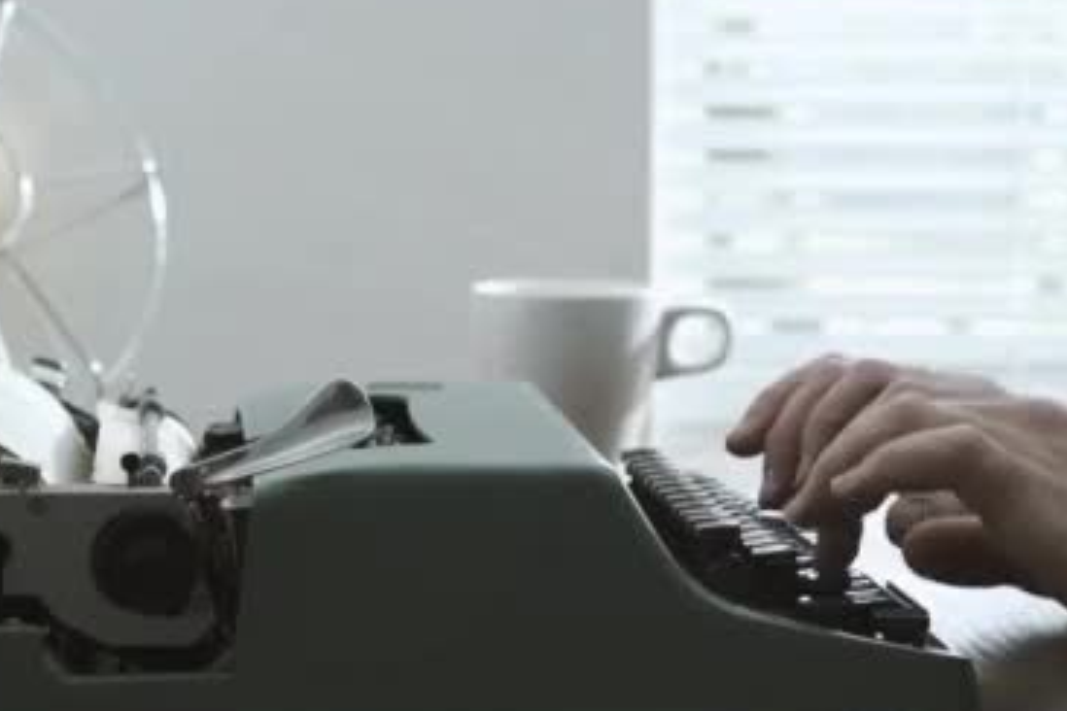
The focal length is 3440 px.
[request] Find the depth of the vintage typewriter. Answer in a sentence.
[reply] The depth is 102.6 cm.
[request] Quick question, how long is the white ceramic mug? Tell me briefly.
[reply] 11.2 cm end to end.
